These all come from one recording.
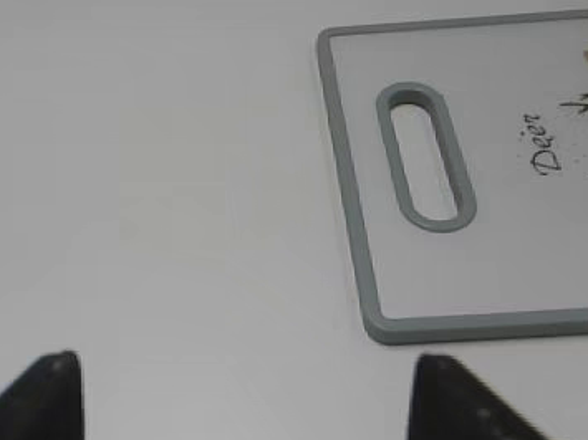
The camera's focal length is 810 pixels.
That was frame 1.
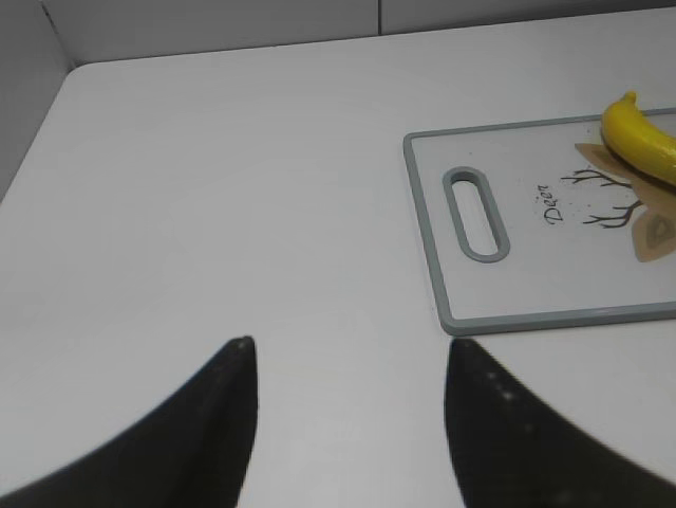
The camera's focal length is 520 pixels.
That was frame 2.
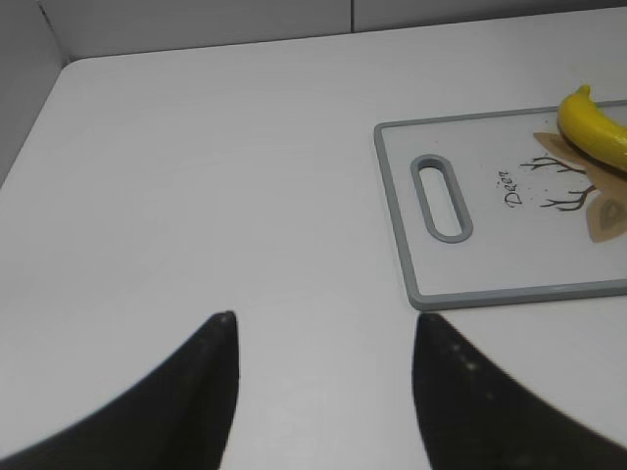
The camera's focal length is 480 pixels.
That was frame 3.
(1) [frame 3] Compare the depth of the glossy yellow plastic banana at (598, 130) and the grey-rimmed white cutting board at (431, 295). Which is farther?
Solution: the glossy yellow plastic banana
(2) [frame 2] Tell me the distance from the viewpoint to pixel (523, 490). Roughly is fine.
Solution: 73 mm
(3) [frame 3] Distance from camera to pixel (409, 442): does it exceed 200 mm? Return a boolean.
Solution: true
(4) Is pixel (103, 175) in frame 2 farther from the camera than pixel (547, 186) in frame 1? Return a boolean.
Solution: true
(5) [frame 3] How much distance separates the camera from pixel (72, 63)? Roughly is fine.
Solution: 656 mm
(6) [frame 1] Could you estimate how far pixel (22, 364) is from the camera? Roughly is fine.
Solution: 376 mm
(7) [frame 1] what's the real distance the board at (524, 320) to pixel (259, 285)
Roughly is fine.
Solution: 125 mm
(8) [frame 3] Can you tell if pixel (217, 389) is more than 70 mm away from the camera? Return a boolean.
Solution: true
